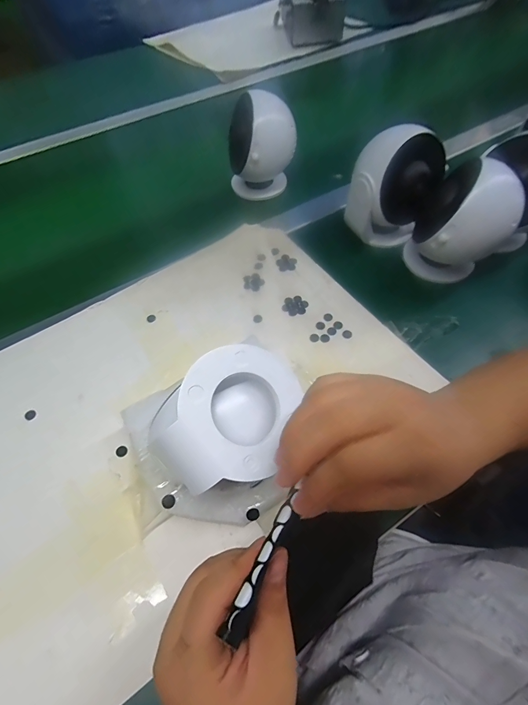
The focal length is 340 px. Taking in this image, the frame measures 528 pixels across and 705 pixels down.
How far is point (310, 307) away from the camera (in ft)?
1.327

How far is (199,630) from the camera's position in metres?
0.152

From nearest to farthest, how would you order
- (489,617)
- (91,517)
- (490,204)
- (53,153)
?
(489,617) → (91,517) → (490,204) → (53,153)

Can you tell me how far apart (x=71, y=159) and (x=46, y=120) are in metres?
0.112

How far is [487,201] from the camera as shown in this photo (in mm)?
337

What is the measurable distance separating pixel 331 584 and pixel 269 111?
59.1cm

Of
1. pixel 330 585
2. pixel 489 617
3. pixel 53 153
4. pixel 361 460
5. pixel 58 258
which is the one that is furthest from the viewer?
pixel 58 258

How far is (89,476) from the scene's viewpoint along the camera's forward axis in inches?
12.27

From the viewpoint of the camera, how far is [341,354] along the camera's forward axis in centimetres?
37.0

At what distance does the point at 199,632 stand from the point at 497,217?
419 mm

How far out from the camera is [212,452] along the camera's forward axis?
7.96 inches

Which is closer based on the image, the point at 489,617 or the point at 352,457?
the point at 352,457

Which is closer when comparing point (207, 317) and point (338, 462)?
point (338, 462)

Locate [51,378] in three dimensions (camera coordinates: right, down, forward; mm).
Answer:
(-226, 28, 361)

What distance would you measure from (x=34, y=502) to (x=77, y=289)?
3.160 feet

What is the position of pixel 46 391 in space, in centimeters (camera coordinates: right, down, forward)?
(-22.7, 4.0, 35.5)

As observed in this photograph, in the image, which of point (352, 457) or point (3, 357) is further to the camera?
point (3, 357)

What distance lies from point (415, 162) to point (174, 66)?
0.823 metres

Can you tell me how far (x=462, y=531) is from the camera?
57.5 centimetres

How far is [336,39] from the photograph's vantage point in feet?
2.849

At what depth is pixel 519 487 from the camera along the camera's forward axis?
1.729 ft

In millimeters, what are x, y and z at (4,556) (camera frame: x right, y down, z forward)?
(-216, 170, 283)

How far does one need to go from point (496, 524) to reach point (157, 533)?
1.803 ft
